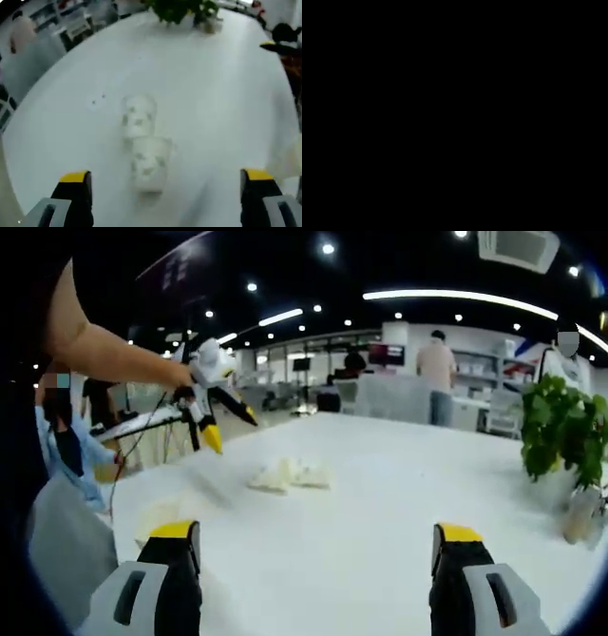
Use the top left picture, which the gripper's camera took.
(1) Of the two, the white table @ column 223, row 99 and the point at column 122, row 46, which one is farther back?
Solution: the point at column 122, row 46
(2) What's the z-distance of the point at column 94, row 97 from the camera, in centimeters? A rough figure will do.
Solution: about 37 cm
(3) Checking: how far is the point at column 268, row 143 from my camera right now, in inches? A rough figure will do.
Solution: about 8 in
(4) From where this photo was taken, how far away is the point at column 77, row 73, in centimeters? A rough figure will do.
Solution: about 48 cm
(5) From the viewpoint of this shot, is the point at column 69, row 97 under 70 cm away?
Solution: yes
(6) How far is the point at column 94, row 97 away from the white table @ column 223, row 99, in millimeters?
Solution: about 361 mm
